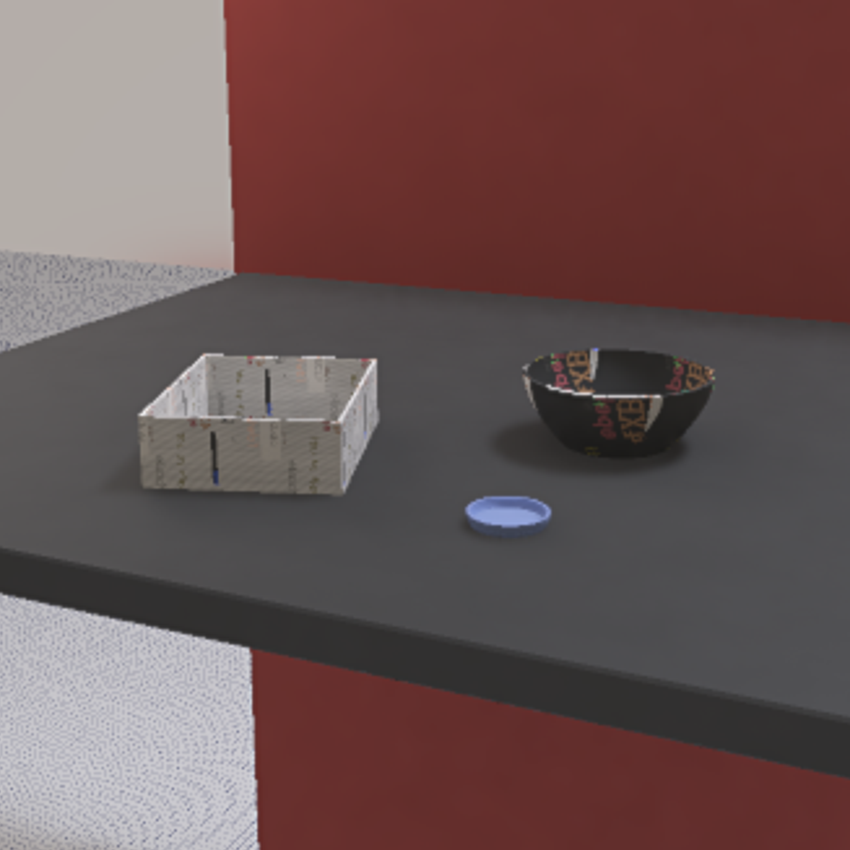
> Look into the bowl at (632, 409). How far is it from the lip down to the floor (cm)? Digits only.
5
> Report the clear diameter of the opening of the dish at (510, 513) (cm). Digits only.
5
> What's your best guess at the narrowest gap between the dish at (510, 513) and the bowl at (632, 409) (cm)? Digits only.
10
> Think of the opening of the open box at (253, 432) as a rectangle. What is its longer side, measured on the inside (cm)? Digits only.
16
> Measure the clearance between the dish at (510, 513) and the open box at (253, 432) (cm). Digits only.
9
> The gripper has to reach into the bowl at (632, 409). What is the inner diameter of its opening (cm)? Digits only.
13
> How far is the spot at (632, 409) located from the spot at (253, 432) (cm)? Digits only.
25
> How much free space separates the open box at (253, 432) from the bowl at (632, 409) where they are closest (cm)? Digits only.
11
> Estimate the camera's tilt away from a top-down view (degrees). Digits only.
73
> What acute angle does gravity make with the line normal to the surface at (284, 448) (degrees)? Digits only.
90
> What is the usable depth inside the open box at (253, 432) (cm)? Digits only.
5
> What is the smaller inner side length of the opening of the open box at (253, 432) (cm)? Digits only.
13
